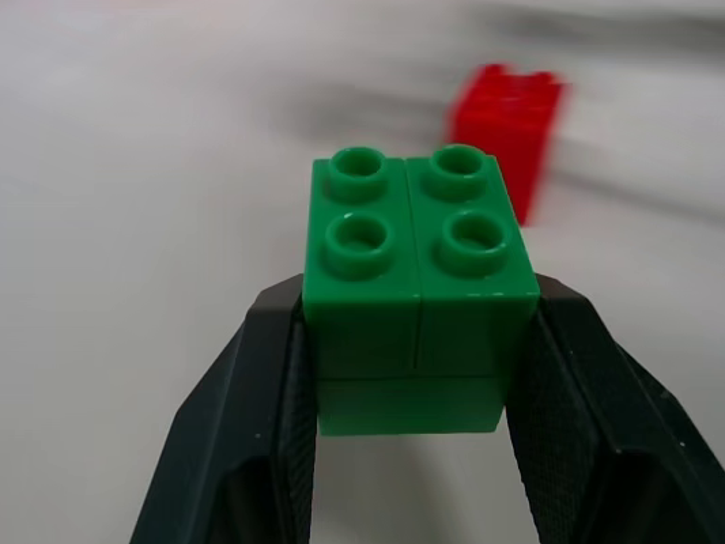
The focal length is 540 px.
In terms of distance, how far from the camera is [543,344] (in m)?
0.073

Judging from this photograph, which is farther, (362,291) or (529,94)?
(529,94)

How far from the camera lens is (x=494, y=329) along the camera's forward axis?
0.254 ft

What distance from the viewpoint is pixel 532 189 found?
0.175 m

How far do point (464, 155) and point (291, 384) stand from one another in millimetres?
49

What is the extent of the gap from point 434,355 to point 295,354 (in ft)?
0.073

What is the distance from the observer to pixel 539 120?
162mm

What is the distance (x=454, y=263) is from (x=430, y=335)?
0.036ft

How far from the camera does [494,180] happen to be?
90 mm

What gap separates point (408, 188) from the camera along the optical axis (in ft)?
0.292

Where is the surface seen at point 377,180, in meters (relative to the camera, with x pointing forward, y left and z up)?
(0.086, -0.002, 0.015)

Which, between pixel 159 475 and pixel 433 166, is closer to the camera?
pixel 159 475

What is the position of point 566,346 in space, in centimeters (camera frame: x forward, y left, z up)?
(6.9, -2.6, -1.0)

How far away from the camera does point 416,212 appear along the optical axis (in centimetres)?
8.5

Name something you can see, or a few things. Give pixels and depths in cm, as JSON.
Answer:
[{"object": "red cube", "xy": [505, 123], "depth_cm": 16.2}, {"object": "green cube", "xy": [410, 272], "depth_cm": 7.6}]

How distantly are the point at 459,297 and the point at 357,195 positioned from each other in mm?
25

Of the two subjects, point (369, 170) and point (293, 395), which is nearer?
point (293, 395)

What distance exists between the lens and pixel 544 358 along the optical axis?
72 millimetres
